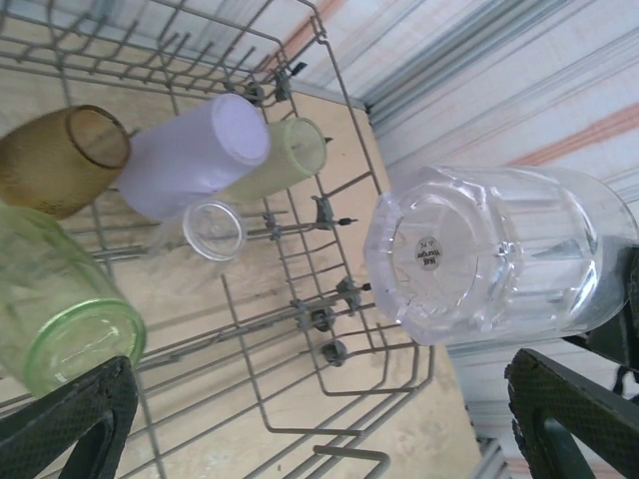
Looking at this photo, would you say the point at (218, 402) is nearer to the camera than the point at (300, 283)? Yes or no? Yes.
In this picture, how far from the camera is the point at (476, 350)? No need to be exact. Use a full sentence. Seen from the camera, the point at (476, 350) lies at a depth of 76cm.
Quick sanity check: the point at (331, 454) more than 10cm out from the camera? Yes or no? Yes.
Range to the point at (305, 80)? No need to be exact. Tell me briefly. The point at (305, 80) sits 73cm from the camera.
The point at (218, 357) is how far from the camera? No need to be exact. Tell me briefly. From the lens, the point at (218, 357) is about 42cm away.
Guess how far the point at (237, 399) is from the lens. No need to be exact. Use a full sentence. The camera's distance to the point at (237, 399) comes out to 42cm.
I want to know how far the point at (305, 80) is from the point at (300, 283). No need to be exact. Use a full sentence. Between the point at (305, 80) and the point at (300, 283), the distance is 41cm.
